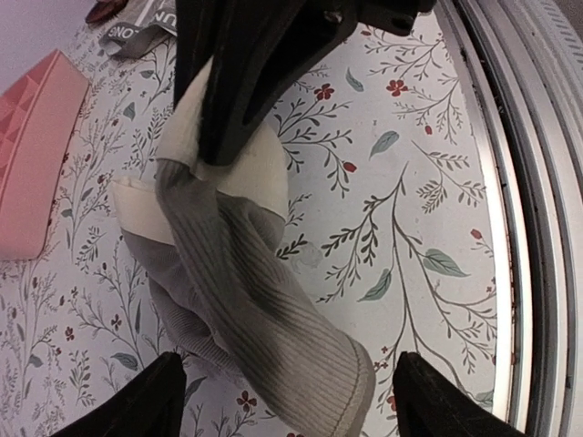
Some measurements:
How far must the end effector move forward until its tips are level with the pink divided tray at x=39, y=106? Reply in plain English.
Along the tool axis, the pink divided tray at x=39, y=106 sits beyond the tool tip by 0.261 m.

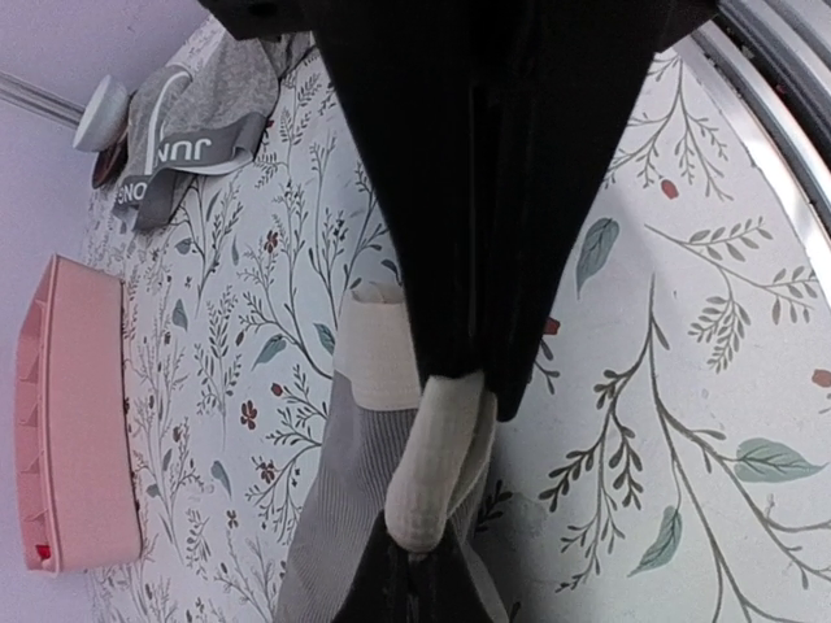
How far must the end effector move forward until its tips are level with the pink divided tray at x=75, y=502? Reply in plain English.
Along the tool axis, the pink divided tray at x=75, y=502 sits beyond the tool tip by 0.100 m.

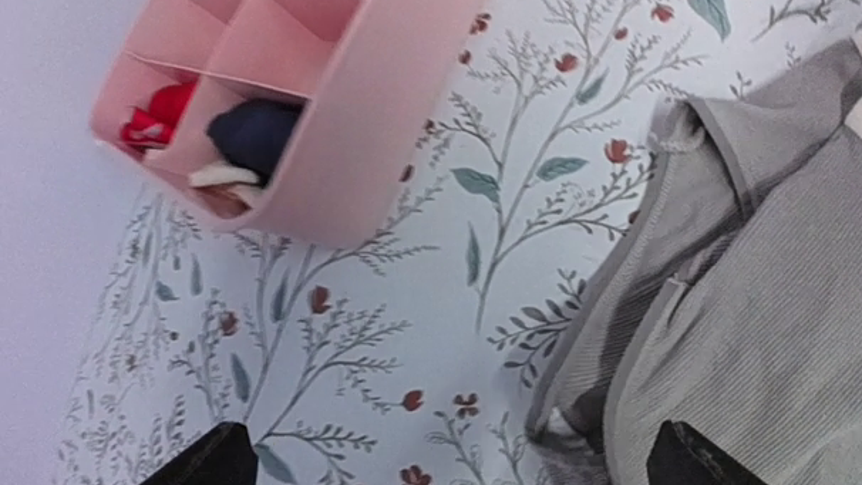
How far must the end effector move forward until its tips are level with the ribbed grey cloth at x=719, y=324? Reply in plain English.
Along the tool axis, the ribbed grey cloth at x=719, y=324 sits beyond the tool tip by 0.067 m.

